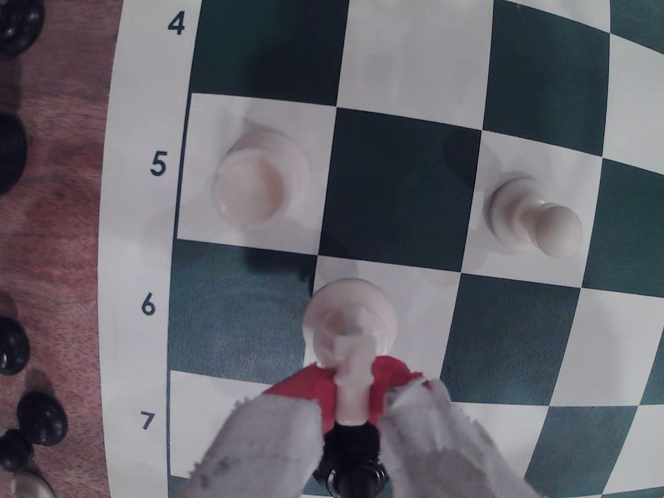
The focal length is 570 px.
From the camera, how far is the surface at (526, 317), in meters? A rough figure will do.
Roughly 0.15 m from the viewpoint.

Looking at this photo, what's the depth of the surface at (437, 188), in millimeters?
138 mm.

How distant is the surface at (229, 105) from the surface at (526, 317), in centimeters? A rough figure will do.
About 10 cm.

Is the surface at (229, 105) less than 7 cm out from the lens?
No.

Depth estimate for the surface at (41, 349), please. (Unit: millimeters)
About 146 mm from the camera.

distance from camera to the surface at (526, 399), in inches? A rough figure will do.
Roughly 6 in from the viewpoint.

